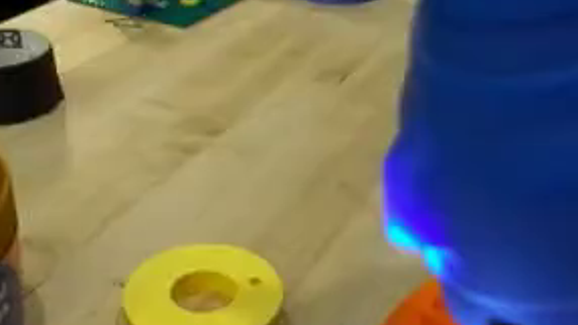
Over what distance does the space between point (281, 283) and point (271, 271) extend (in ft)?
0.043

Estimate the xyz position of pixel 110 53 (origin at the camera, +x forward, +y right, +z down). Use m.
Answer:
(0.732, -0.171, -0.103)

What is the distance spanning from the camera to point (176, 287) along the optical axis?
417mm

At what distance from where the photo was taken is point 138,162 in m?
0.557

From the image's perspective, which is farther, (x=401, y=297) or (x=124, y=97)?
(x=124, y=97)

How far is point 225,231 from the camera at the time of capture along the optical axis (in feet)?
1.593

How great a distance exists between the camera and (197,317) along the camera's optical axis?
0.390m

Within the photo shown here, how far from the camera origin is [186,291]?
42.1cm

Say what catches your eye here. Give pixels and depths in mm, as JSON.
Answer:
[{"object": "black tape roll", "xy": [3, 71], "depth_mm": 582}]

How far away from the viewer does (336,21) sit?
32.79 inches

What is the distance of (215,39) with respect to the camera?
0.772 meters

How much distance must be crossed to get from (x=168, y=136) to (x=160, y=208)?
10.5 cm

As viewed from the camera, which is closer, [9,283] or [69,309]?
[9,283]

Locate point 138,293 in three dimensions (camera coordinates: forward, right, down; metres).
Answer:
(0.406, -0.083, 0.073)

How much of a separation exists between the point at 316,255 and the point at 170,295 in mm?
104

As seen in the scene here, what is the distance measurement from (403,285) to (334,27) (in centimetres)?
43.9

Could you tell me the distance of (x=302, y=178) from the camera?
0.547 metres
